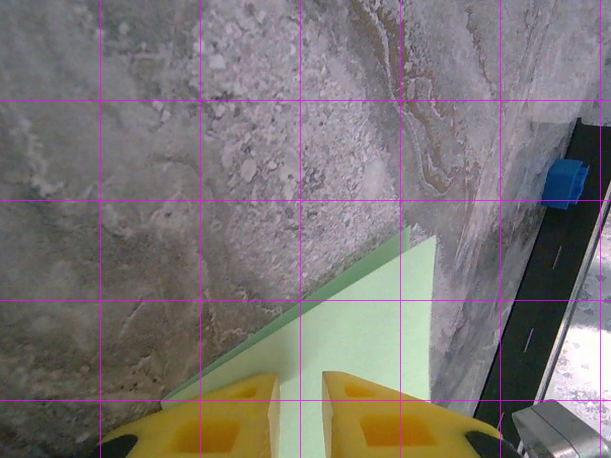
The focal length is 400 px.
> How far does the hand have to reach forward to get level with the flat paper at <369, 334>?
For the fingertips to be even with the flat paper at <369, 334>, the arm must advance 1.5 in.
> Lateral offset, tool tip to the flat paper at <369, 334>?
I need to move sideways to line up with the flat paper at <369, 334>, and the move is 1.0 in to the right.
